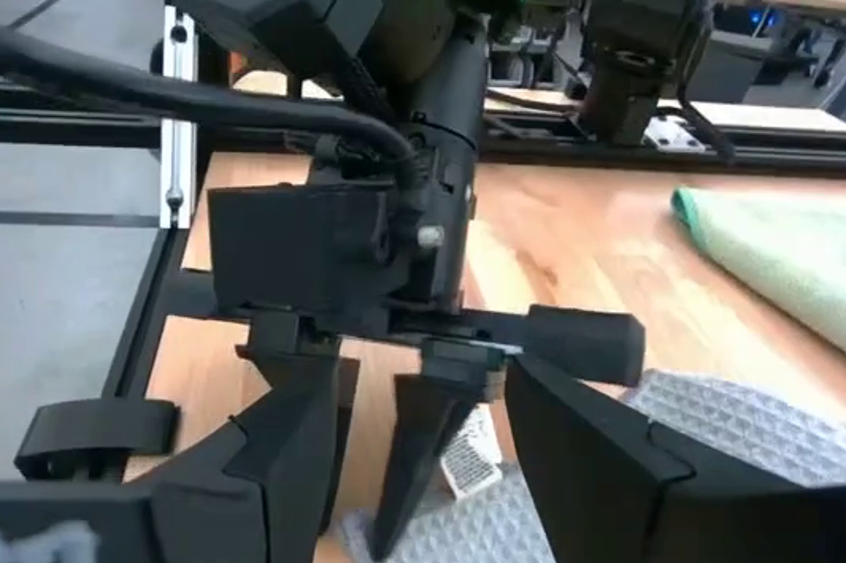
Q1. Lateral offset direction of the sage green towel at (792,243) relative to the TCP: left or right?
A1. Right.

Q2. How far must the jaws travel forward to reach the level of the sage green towel?
A2. 10.1 inches.

